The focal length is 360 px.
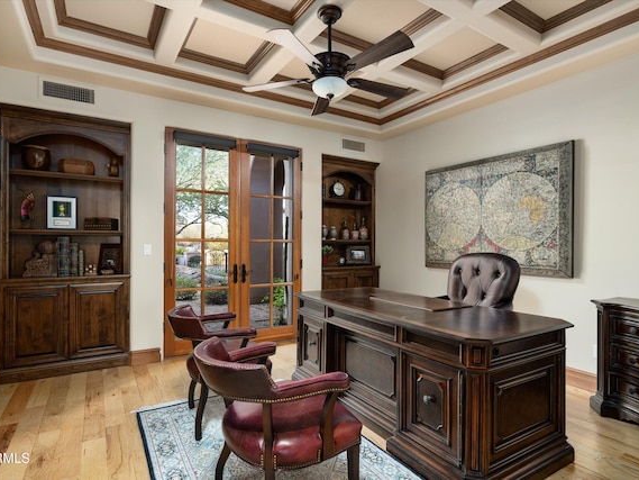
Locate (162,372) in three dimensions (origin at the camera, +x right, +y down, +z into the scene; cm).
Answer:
(-158, 133, 360)

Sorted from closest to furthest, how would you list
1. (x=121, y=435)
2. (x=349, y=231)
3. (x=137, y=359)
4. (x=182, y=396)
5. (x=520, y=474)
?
(x=520, y=474) → (x=121, y=435) → (x=182, y=396) → (x=137, y=359) → (x=349, y=231)

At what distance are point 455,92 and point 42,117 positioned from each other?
4352 mm

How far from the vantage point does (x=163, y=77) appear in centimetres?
373

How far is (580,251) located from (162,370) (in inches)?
166

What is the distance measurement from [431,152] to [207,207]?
3.05 metres

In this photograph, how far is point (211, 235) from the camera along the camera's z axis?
4314mm

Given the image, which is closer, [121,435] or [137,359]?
[121,435]

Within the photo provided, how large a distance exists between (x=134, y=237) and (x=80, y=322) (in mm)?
981

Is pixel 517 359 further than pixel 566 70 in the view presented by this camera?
No

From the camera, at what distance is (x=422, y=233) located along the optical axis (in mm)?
5077

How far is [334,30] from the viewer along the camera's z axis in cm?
320

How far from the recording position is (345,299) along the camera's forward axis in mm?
2961

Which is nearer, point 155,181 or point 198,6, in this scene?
point 198,6

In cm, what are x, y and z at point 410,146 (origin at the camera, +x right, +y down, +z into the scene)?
(131, -135, 532)

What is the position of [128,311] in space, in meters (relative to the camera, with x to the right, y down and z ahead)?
(-2.04, 0.76, 3.81)

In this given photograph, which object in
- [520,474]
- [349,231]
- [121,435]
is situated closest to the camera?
[520,474]

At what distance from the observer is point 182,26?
2924 mm

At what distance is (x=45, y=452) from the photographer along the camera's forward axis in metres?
2.20

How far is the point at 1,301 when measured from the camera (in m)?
3.23

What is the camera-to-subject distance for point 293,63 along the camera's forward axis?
12.6 ft

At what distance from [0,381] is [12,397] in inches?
15.8

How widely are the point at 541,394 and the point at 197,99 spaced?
4.12 m
